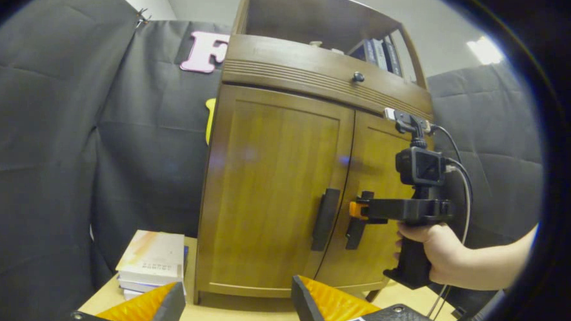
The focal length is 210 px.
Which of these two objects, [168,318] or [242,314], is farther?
[242,314]

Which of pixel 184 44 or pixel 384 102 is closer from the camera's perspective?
pixel 384 102

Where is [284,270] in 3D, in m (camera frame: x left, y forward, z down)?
(-0.012, 0.400, 0.274)

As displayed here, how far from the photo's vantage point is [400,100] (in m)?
0.416

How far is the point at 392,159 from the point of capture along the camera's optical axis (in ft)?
1.360

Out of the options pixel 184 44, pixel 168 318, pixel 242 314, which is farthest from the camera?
pixel 184 44

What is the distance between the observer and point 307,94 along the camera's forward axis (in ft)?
1.327

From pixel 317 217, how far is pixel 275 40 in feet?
1.427

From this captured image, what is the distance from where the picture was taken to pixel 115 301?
0.804 feet

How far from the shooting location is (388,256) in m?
0.439

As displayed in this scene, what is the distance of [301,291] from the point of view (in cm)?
11.3

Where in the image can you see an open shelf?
[313,17]

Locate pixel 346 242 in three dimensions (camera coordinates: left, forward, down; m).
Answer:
(-0.147, 0.421, 0.200)

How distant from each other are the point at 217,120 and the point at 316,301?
342 mm

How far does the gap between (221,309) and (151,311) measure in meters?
0.449

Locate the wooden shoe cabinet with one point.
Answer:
(274, 184)

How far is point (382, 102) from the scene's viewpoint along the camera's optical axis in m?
0.418

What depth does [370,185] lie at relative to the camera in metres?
0.422

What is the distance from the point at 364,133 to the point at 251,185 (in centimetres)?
26.8

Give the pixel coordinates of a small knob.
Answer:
(357, 78)
